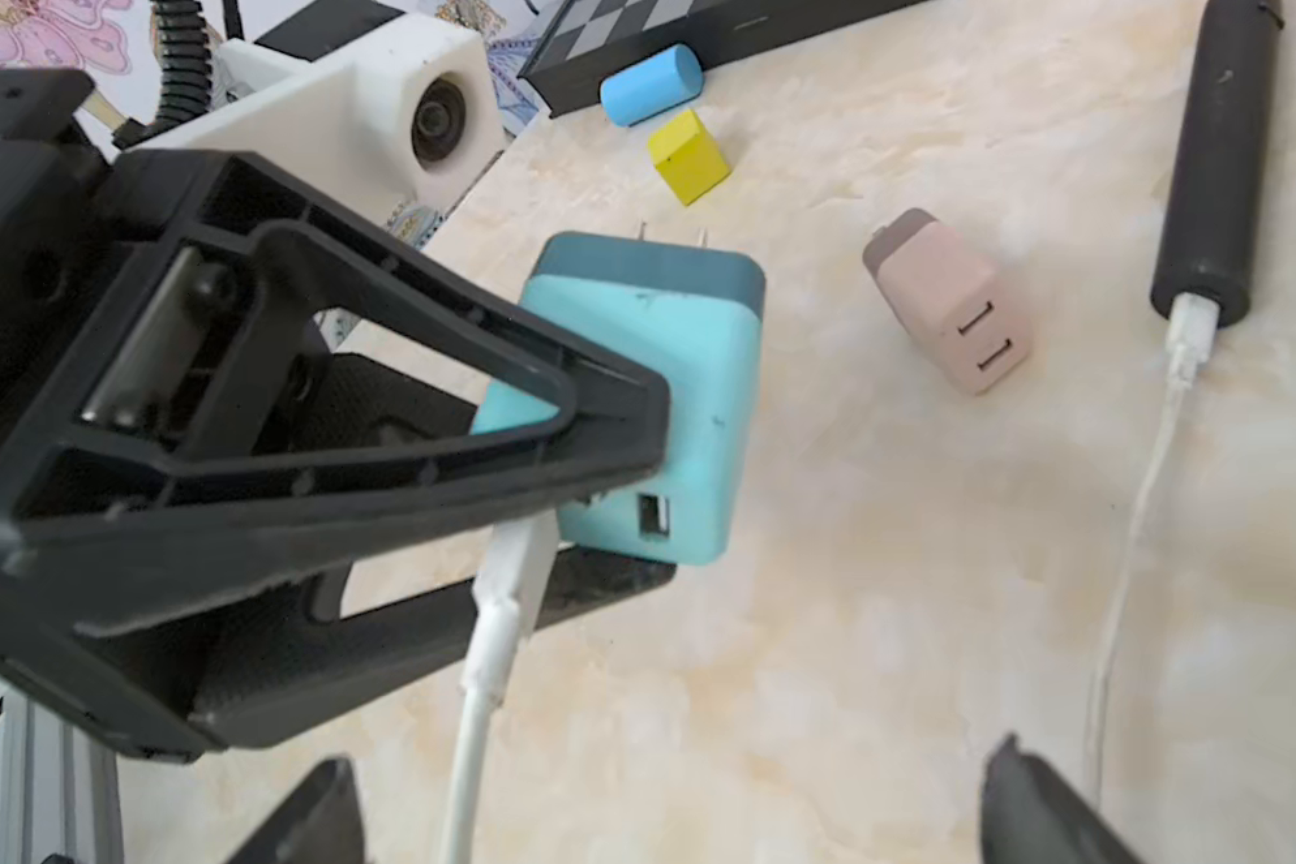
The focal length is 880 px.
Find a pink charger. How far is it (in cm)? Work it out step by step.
Pixel: (944, 289)
Edge pixels: (890, 222), (1010, 370)
Size in pixels = sqrt((1010 - 890)^2 + (370 - 222)^2) = 191 px
True size: about 5.8 cm
Depth = focal length * true size / size in pixels = 880 * 5.8 / 191 = 26.7 cm
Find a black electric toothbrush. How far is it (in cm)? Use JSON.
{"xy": [1214, 202], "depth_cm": 25.2}
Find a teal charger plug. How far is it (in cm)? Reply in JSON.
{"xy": [666, 305], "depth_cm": 14.0}
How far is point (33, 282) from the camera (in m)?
0.115
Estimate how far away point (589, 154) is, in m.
0.560
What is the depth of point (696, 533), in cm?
13.9
